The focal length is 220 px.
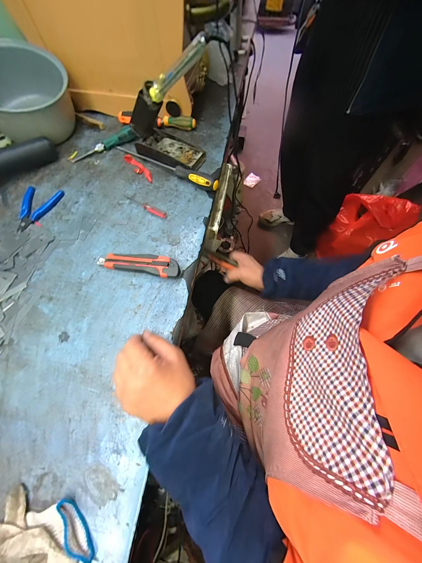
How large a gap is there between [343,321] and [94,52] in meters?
0.773

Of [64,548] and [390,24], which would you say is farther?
[390,24]

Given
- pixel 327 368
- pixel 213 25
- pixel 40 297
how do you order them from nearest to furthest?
pixel 327 368, pixel 40 297, pixel 213 25

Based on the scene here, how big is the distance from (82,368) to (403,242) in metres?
0.469

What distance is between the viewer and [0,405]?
0.325 metres

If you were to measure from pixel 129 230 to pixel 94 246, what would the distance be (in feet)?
0.252

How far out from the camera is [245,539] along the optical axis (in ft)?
0.803

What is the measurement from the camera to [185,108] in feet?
1.871

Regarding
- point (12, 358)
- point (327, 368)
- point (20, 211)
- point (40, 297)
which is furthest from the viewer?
point (20, 211)

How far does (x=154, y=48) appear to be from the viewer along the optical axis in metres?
0.469

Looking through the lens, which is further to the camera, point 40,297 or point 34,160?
point 34,160

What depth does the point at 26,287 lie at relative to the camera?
1.318ft

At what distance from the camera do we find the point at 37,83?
553 millimetres

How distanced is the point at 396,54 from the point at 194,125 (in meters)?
0.628

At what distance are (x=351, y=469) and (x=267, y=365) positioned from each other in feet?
0.646

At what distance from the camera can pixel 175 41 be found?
0.443 m

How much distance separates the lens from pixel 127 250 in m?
0.436

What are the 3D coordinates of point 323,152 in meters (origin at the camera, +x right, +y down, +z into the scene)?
(0.585, -0.666, 1.124)

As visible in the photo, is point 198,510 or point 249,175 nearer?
point 198,510

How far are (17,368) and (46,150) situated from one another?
0.483 m

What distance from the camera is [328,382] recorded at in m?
0.205

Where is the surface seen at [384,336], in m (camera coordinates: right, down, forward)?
(0.160, 0.050, 0.200)

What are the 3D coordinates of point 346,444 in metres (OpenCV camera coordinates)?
(0.109, 0.131, 0.175)
